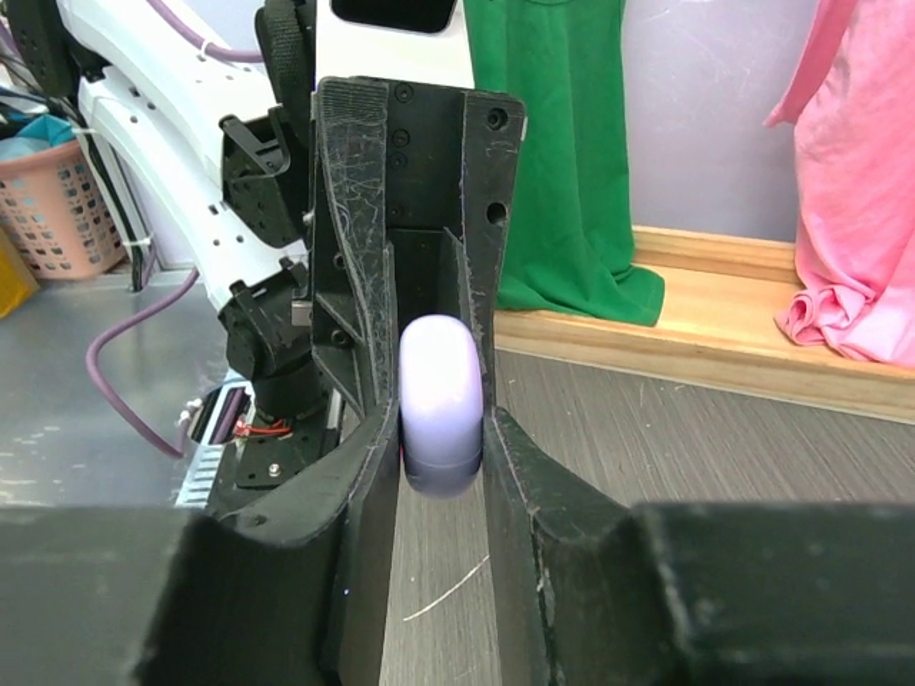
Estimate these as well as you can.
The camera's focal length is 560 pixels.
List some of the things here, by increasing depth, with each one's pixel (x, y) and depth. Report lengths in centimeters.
pink cloth: [849, 102]; 53.7 cm
green cloth: [569, 247]; 61.8 cm
wooden tray: [716, 327]; 62.2 cm
teal cloth: [55, 130]; 68.1 cm
pink plastic basket: [53, 210]; 69.6 cm

